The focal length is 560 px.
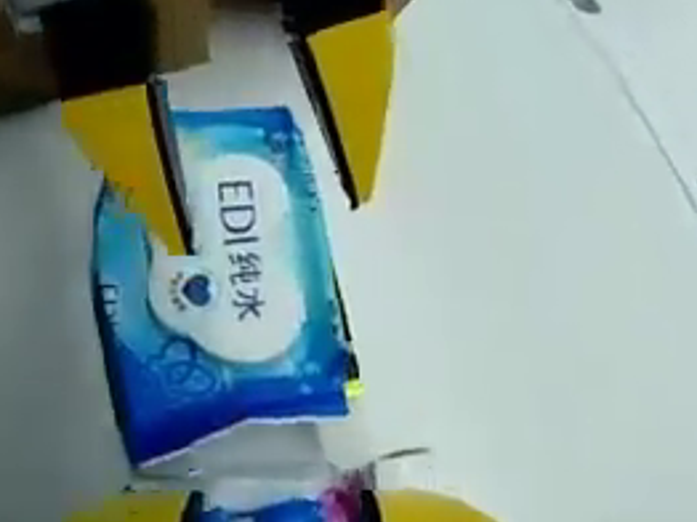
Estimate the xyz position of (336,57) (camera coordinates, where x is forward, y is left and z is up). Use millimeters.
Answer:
(120, 2, 46)

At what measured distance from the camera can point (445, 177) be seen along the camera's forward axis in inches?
14.03

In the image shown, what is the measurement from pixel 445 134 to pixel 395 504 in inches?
12.16

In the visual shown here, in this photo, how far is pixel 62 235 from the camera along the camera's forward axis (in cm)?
29.7

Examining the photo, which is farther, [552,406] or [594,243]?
[594,243]

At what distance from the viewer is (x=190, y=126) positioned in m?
0.294

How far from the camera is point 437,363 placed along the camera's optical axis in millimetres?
299

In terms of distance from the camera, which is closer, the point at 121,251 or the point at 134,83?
the point at 134,83

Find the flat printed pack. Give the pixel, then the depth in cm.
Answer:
[216,296], 26.0 cm

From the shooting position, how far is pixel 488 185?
0.359 m

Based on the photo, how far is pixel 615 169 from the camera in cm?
38.7

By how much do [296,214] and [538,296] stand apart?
156mm

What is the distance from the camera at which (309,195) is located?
0.950ft

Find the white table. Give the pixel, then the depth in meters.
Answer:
(674, 230), 0.371 meters

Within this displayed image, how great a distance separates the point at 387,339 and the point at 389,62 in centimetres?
20.1

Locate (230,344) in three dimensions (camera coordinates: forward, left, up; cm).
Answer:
(25.2, 5.4, -3.9)

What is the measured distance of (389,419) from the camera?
0.926 feet

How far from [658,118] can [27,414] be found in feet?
1.686

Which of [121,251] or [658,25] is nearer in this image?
[121,251]
